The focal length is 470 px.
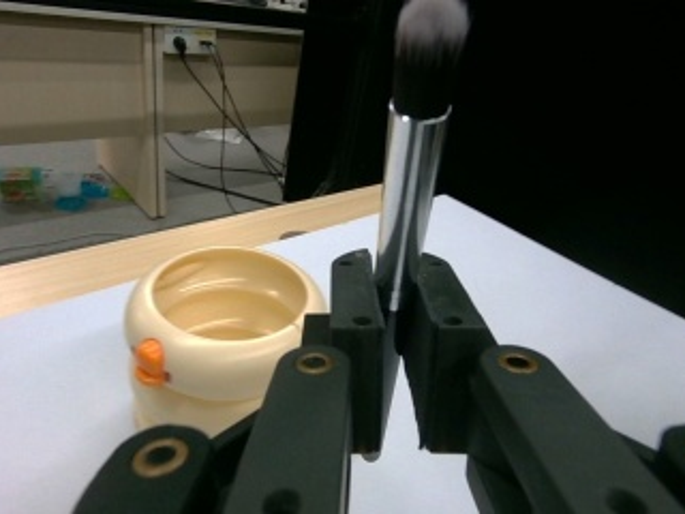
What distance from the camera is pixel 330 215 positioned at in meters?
0.589

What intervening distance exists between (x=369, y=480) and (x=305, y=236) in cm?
27.8

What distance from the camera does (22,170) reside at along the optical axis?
1710 mm

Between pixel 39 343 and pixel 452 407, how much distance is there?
324 mm

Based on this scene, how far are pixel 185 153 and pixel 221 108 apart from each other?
0.666m

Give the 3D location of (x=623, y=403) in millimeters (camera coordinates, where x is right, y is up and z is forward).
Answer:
(223, -116, 362)

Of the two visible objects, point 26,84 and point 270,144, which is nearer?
point 26,84

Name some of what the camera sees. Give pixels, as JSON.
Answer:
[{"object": "makeup brush", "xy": [409, 161]}]

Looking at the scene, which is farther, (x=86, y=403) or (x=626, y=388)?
(x=626, y=388)

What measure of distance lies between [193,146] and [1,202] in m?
0.882

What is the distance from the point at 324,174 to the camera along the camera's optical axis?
1.563 m

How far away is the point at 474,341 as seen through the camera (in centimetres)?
7.5

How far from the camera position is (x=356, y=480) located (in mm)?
268

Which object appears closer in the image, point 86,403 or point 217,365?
point 217,365

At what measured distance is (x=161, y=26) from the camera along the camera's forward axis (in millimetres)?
1358

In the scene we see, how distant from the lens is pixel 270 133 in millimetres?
2133

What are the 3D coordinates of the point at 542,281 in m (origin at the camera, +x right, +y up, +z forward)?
(0.217, -0.027, 0.500)

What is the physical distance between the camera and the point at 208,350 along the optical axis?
0.667 ft
